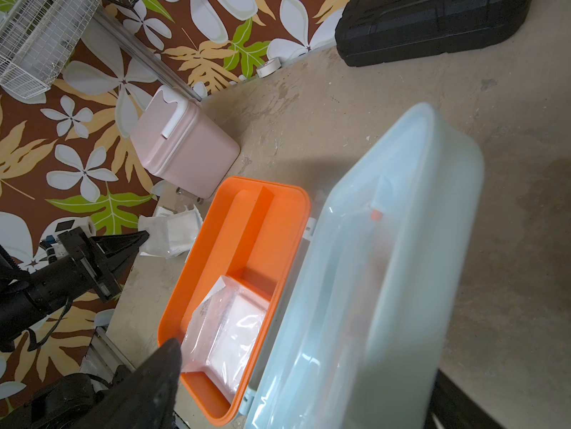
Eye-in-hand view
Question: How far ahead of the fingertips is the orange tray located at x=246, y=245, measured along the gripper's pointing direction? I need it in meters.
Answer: 0.19 m

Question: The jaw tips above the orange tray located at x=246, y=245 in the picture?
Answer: no

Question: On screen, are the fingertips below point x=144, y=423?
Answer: no

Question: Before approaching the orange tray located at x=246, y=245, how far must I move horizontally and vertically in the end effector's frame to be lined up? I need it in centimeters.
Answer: left by 5 cm; down by 8 cm

